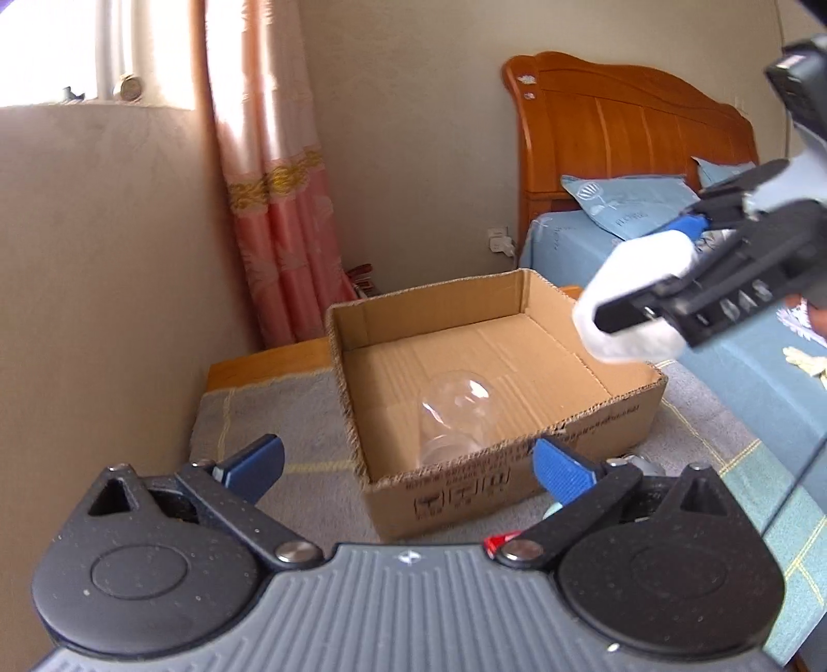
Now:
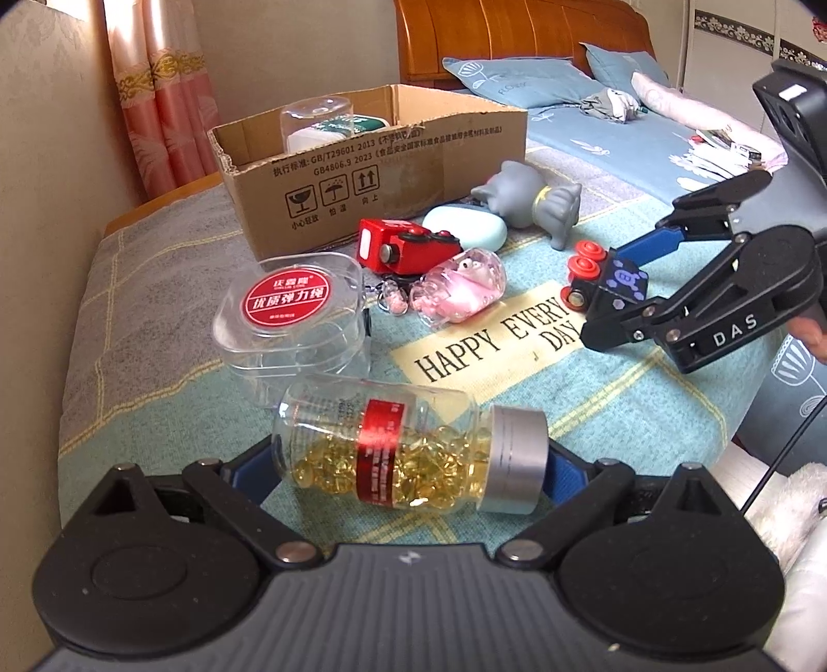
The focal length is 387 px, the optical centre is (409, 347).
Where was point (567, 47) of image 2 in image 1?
[680, 162]
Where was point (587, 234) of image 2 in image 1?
hidden
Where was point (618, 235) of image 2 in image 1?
hidden
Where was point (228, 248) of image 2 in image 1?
[346, 493]
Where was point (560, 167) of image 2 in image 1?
[681, 401]
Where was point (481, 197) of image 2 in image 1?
hidden
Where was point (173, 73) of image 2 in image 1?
[288, 189]
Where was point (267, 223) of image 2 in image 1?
[393, 518]
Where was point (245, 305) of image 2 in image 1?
hidden
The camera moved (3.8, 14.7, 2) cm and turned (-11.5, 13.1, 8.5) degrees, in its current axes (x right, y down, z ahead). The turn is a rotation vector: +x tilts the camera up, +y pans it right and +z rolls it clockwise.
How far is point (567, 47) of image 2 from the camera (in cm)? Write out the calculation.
Match in image 1: (680, 162)
Lens distortion: too large to triangulate
Depth ≈ 125.4 cm
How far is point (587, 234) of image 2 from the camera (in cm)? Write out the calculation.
Match in image 1: hidden, so can't triangulate
Depth ≈ 27.3 cm
